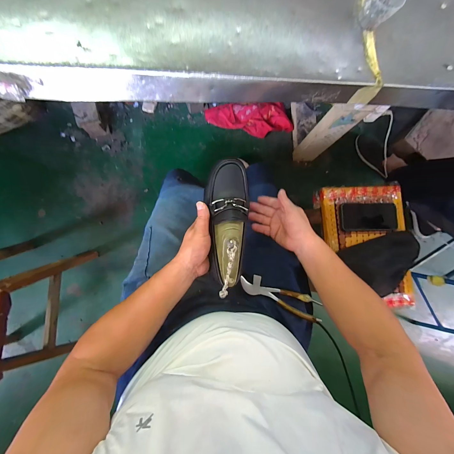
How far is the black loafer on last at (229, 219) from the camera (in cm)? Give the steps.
Edge pixels: (222, 159), (234, 286)
Real size ≈ 22.5 cm
Apparent size = √((234 - 222)² + (286 - 159)²) = 128 px
Focal length ≈ 230 px
Depth = focal length × real size / apparent size = 230 × 22.5 / 128 = 40.4 cm
